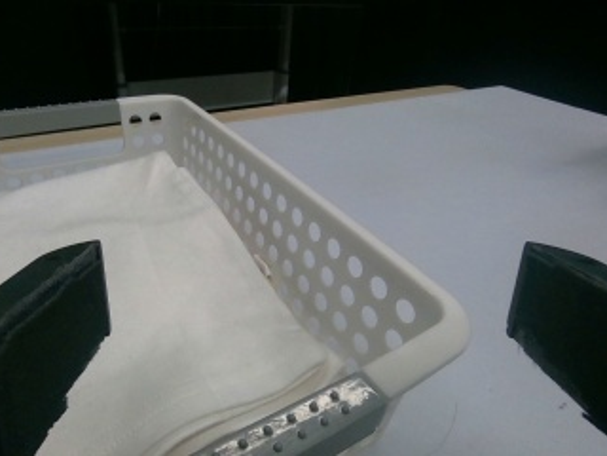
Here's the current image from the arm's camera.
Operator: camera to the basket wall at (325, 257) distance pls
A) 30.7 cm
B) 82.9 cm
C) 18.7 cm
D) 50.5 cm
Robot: C) 18.7 cm
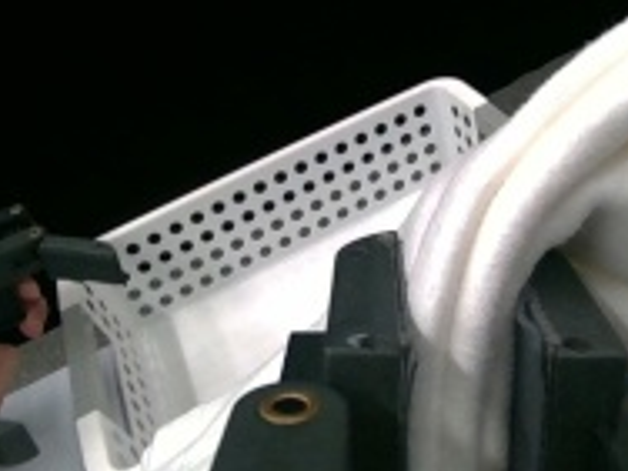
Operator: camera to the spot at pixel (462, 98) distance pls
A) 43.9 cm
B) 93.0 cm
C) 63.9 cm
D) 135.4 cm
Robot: A) 43.9 cm
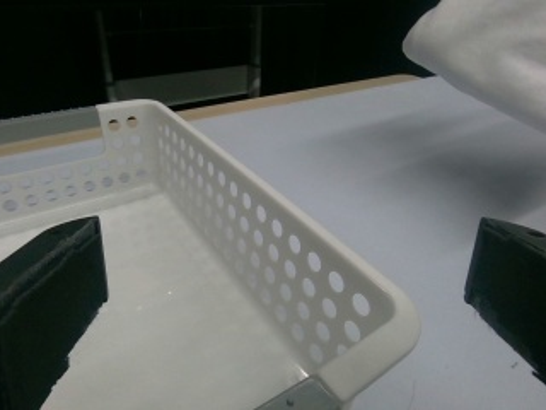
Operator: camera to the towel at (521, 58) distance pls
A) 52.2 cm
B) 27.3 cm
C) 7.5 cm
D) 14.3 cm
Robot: B) 27.3 cm
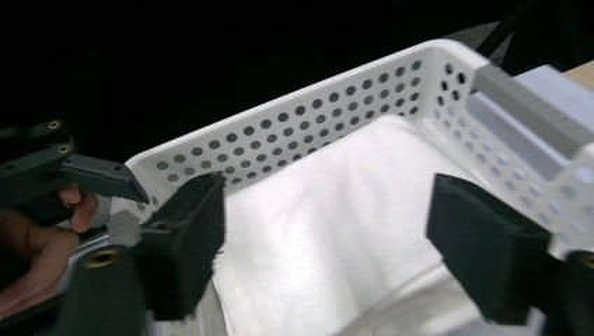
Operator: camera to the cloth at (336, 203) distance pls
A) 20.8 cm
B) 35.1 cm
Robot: A) 20.8 cm
